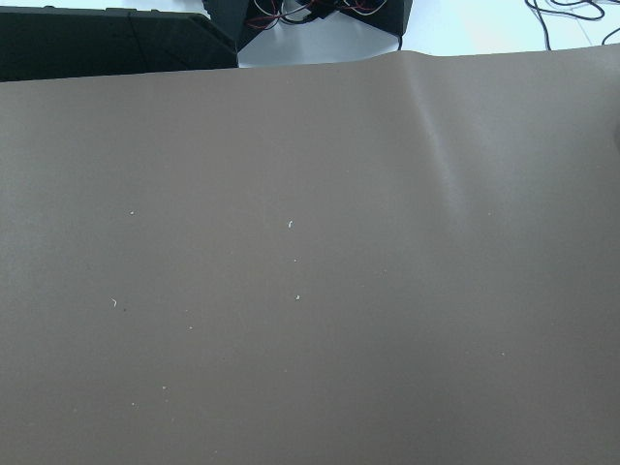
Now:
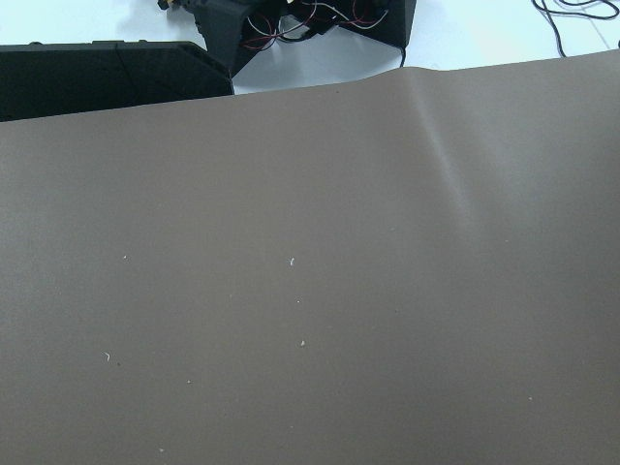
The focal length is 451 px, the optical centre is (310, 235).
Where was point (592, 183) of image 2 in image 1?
[569, 166]
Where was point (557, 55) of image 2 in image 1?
[543, 49]
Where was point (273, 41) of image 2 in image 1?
[276, 21]
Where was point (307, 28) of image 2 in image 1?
[309, 11]
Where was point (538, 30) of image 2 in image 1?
[526, 27]
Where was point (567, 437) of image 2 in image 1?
[534, 388]
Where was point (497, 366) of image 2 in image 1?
[474, 324]
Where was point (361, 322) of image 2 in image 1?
[352, 280]
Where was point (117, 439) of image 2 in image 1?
[122, 376]
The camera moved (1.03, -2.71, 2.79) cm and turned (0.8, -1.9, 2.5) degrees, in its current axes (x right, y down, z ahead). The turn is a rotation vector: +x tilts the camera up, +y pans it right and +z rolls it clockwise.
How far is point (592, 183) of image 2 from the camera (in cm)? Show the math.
In image 1: (569, 166)
Lens distortion: small
Corrected for the turn = (569, 166) rotated by (-0.8, 1.9, -2.5) degrees = (585, 159)
Disparity in y = 159 - 183 = -24 px
Pixels from centre = 159 - 235 = -76 px
Depth = (focal length · move down - pixels from centre · move ahead) / disparity = (451 · (-2.71) - (-76) · 2.79) / (-24) = (-1222.21 - (-212.04)) / (-24) = -1010.17 / (-24) = 42.1 cm
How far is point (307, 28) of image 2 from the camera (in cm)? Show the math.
In image 1: (309, 11)
Lens distortion: small
Corrected for the turn = (309, 11) rotated by (-0.8, 1.9, -2.5) degrees = (314, 19)
Disparity in y = 19 - 28 = -9 px, too small to triangulate
Depth ≈ 67.9 cm
